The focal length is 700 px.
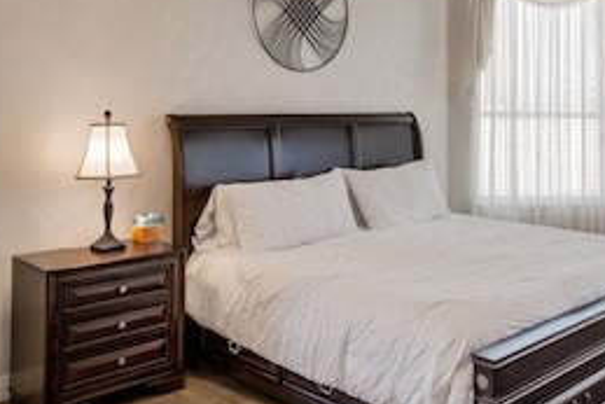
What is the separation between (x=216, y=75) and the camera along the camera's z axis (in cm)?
407

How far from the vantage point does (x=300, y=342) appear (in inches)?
119

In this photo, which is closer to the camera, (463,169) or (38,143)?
(38,143)

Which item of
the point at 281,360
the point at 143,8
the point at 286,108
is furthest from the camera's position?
the point at 286,108

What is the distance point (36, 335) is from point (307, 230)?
4.37ft

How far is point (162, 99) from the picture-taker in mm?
3880

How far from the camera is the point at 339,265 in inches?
131

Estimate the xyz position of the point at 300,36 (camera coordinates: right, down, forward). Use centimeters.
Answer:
(0, -106, 437)

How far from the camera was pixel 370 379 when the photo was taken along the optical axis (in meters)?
2.69

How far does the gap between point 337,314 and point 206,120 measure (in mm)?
1555

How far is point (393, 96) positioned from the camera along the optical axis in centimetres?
496

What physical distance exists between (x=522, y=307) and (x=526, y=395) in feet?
1.11

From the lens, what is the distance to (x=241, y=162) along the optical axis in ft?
13.3

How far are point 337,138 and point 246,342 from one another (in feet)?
5.33

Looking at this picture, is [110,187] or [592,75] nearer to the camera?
[110,187]

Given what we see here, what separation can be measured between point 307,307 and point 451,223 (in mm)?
1578

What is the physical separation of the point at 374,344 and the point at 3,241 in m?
1.83

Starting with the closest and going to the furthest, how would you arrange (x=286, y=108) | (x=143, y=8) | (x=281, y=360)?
(x=281, y=360) → (x=143, y=8) → (x=286, y=108)

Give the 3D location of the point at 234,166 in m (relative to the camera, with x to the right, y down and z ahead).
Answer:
(-0.36, -0.21, 4.01)

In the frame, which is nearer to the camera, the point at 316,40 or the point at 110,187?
the point at 110,187

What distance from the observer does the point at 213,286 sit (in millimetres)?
3553

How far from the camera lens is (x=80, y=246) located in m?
3.68

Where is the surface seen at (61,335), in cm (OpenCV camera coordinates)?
(-97, 53, 320)
